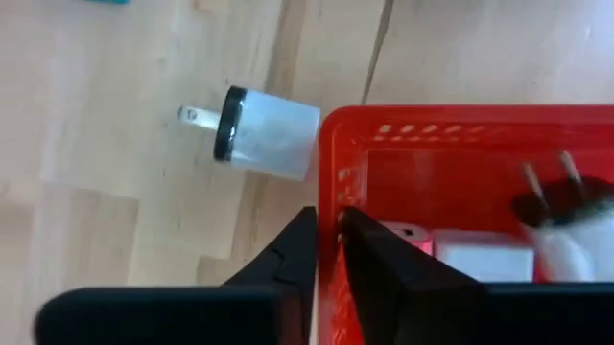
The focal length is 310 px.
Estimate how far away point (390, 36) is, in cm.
13.9
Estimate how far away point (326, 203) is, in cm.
8.9
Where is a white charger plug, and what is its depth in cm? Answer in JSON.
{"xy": [264, 122], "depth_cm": 11.1}
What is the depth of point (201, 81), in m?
0.14
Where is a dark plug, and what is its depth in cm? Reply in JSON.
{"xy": [555, 195], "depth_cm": 12.9}
